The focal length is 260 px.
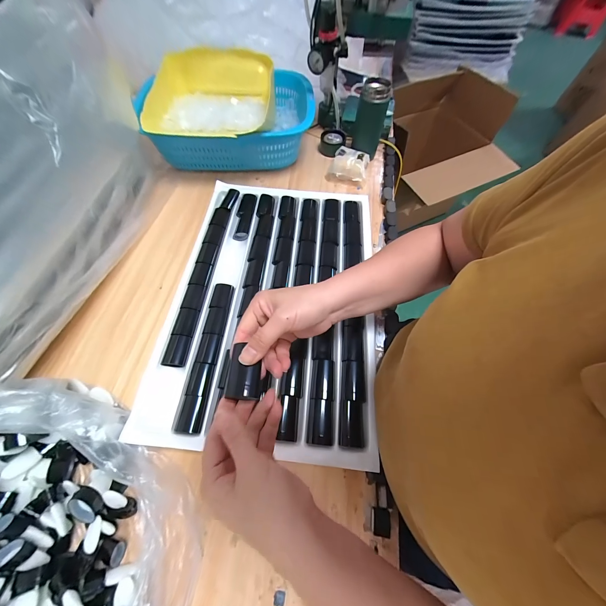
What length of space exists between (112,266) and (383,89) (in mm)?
622

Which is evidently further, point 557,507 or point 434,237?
point 434,237

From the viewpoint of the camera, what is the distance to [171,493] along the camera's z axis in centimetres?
29.4

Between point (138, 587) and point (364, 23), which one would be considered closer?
point (138, 587)

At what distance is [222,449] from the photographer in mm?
231

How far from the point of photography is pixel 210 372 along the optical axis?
0.384 meters

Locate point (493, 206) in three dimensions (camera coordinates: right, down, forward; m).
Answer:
(0.187, -0.095, 0.252)

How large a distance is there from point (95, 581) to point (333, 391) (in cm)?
32.6

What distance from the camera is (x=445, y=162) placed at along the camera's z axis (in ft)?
3.524

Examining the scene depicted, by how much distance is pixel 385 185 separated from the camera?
1.904 feet

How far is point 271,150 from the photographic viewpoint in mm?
559

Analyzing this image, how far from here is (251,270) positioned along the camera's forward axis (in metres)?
0.471

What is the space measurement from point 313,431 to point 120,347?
0.346 metres

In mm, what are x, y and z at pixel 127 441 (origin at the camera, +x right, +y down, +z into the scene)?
(-231, 183, 340)

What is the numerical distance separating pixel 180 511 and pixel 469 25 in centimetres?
196.7

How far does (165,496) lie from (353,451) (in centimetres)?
22.7

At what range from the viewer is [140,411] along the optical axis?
1.199ft

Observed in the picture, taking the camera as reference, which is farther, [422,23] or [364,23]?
[422,23]

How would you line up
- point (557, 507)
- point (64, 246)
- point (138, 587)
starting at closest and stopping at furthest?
point (557, 507)
point (138, 587)
point (64, 246)

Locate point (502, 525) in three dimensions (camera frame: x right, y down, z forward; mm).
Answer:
(107, 120, 138)

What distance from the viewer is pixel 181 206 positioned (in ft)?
1.847

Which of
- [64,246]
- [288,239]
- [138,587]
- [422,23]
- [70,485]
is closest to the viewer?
[138,587]

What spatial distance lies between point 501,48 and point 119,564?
2.107m
